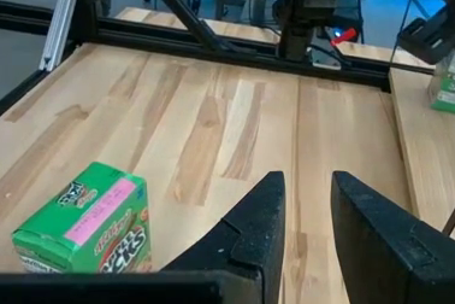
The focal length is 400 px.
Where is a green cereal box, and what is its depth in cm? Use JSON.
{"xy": [84, 235], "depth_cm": 22.5}
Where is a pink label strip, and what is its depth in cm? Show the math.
Position in the image: (101, 210)
Opposite edges: (72, 240), (129, 181)
Size in the image = sqrt((129 - 72)^2 + (240 - 181)^2) = 82 px
Physical size ≈ 5.1 cm
Depth = focal length * physical size / size in the image = 400 * 5.1 / 82 = 24.9 cm
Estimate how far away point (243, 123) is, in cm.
54.8
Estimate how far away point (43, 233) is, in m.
0.220
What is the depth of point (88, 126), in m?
0.495
